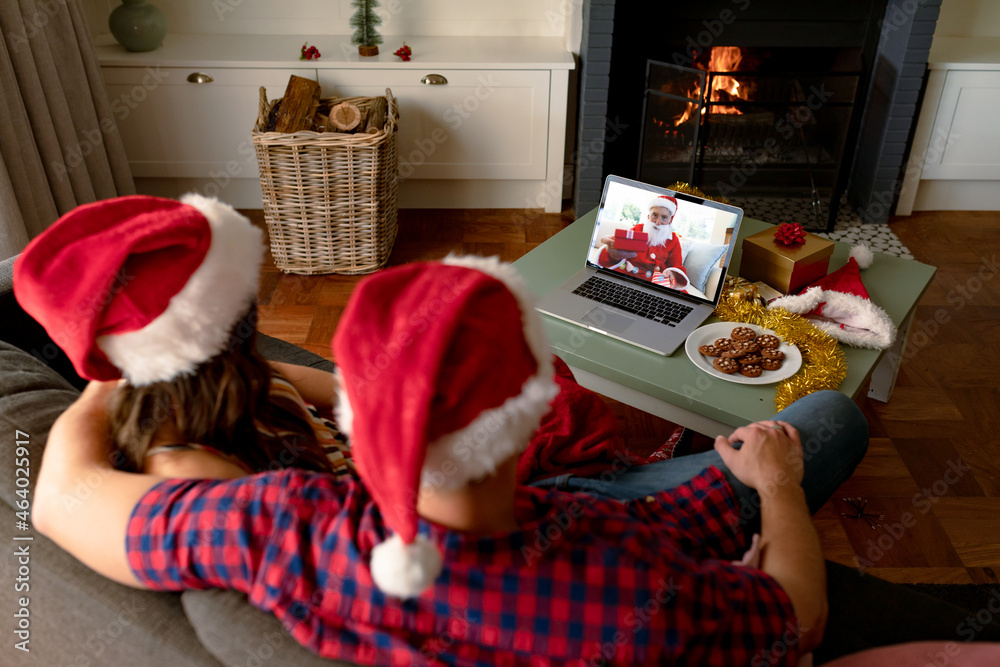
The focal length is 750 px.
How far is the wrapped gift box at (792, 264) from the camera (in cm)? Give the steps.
Opposite edges: (742, 248), (828, 271)
Physical size ~ 20.7 cm
Size in pixels = sqrt((828 - 742)**2 + (271 - 248)**2) = 89 px
Distance = focal length * physical size / size in pixels = 750 * 20.7 / 89 = 174.4 cm
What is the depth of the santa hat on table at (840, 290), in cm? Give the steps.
Opposite edges: (769, 307), (866, 245)
Physical size ~ 24.9 cm
Size in pixels = sqrt((866 - 769)**2 + (307 - 245)**2) = 115 px
Distance = focal length * physical size / size in pixels = 750 * 24.9 / 115 = 162.4 cm
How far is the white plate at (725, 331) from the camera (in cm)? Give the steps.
Opposite edges: (684, 346), (802, 361)
Physical size ~ 24.2 cm
Size in pixels = sqrt((802 - 684)**2 + (361 - 346)**2) = 119 px
Distance = focal length * physical size / size in pixels = 750 * 24.2 / 119 = 152.5 cm
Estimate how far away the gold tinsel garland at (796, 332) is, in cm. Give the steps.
Opposite edges: (724, 298), (792, 403)
Physical size ~ 25.2 cm
Size in pixels = sqrt((792 - 724)**2 + (403 - 298)**2) = 125 px
Distance = focal length * physical size / size in pixels = 750 * 25.2 / 125 = 151.2 cm
